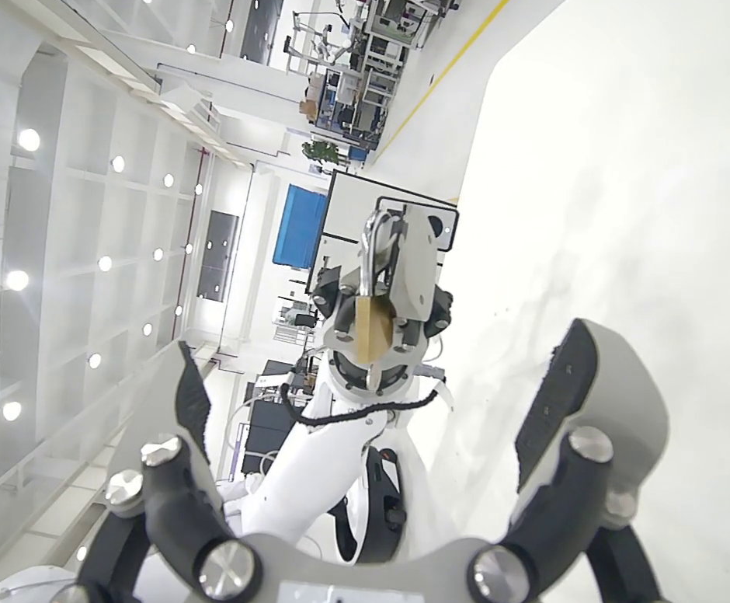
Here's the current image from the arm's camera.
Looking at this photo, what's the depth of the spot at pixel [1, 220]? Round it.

around 3.0 m

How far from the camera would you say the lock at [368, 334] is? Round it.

around 0.2 m

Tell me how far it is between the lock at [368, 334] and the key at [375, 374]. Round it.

around 0.1 m

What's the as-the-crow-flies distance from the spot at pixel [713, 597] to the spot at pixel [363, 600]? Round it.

around 0.2 m

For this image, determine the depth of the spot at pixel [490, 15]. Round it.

around 3.0 m

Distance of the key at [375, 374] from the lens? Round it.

around 0.3 m

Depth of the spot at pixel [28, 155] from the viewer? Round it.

around 3.2 m

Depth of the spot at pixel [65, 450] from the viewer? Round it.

around 4.3 m

